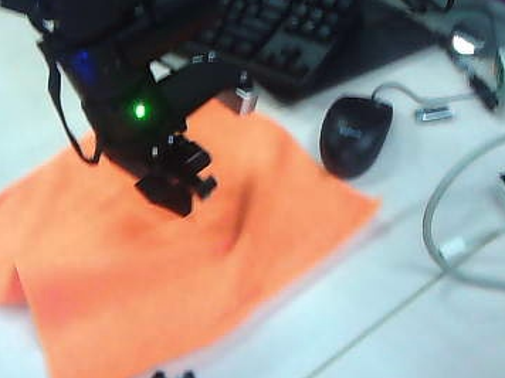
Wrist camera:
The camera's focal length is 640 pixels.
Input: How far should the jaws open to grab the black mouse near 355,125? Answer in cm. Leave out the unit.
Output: 6.0
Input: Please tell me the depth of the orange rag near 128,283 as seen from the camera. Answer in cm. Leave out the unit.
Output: 52.0
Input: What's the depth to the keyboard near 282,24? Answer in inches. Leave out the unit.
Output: 27.5
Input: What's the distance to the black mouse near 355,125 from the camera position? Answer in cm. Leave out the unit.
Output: 60.4
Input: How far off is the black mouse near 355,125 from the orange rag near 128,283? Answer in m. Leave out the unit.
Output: 0.252
